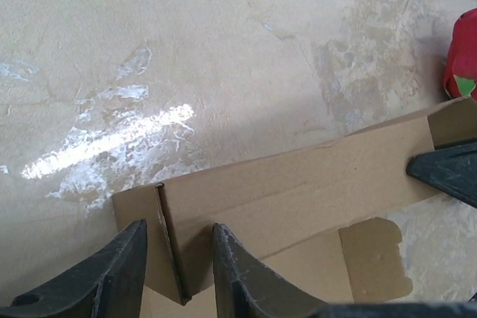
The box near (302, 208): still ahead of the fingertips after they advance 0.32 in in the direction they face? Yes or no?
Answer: Yes.
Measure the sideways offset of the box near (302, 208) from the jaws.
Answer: 5.8 cm right, approximately.
